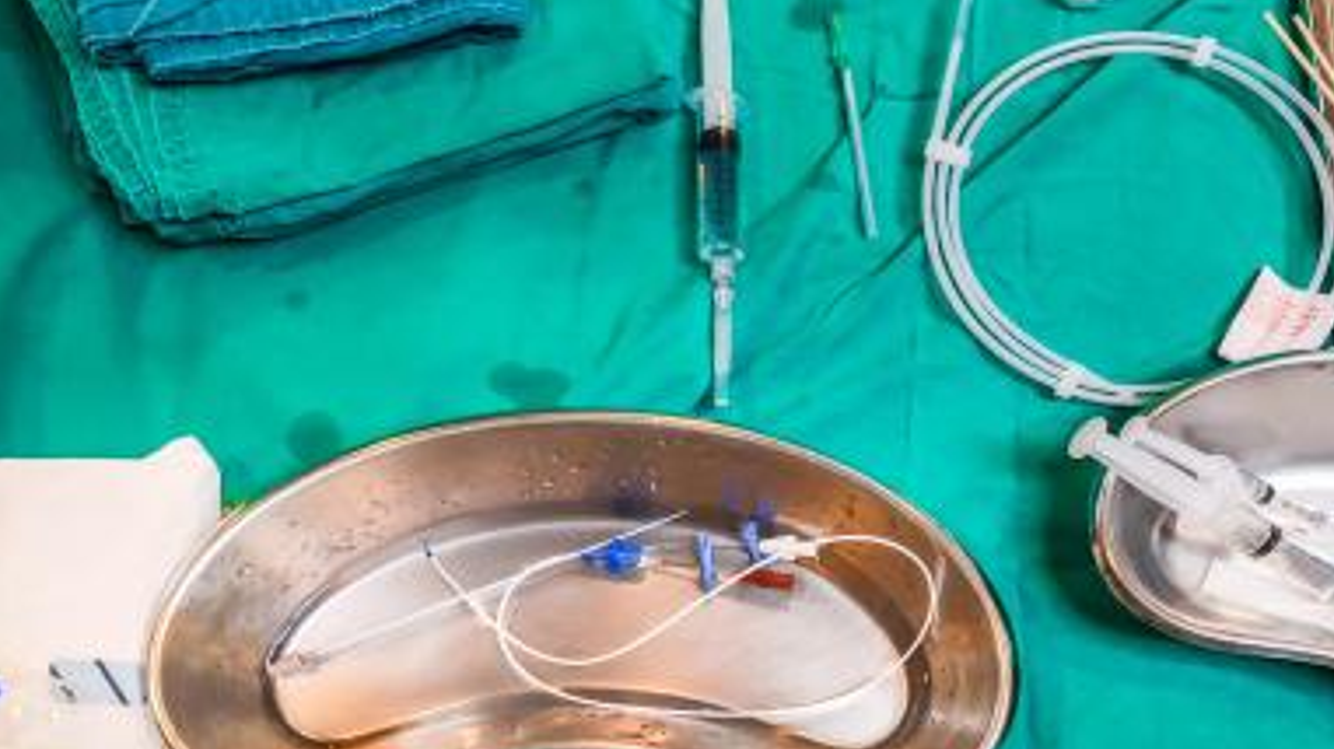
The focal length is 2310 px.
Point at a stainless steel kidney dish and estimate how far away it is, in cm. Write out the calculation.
Location: (530, 519)
Opposite edges: (159, 617), (1006, 638)
Size in the image = √((1006 − 159)² + (638 − 617)²) = 847 px
Real size ≈ 26.9 cm
Depth = focal length × real size ÷ size in the image = 2310 × 26.9 ÷ 847 = 73.4 cm
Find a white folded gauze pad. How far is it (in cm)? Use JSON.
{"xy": [71, 607], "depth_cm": 72.0}
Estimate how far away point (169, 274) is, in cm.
77.1
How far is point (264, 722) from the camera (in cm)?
72.4
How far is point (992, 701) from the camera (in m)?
0.711
